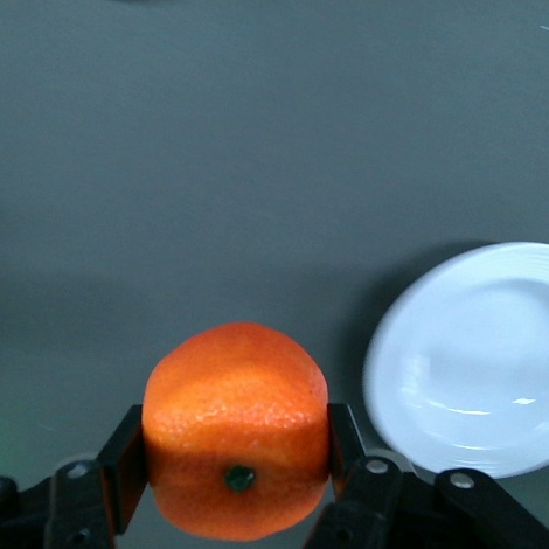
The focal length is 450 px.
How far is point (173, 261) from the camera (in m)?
0.363
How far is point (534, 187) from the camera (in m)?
0.355
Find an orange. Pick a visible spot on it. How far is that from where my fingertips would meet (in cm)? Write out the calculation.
Where the fingertips would meet: at (241, 444), depth ~ 16.4 cm
Orange: at (236, 419), depth ~ 12.7 cm
Ahead = object depth - fingertip depth = 12.7 - 16.4 = -3.7 cm
Right of the fingertips ~ 0.1 cm
Down from the fingertips ~ -2.1 cm
Total distance = sqrt(ahead**2 + right**2 + down**2) = sqrt((-3.7)**2 + 0.1**2 + (-2.1)**2) = 4.3 cm
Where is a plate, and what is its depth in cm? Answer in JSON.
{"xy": [501, 362], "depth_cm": 39.1}
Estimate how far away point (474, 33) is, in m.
0.317
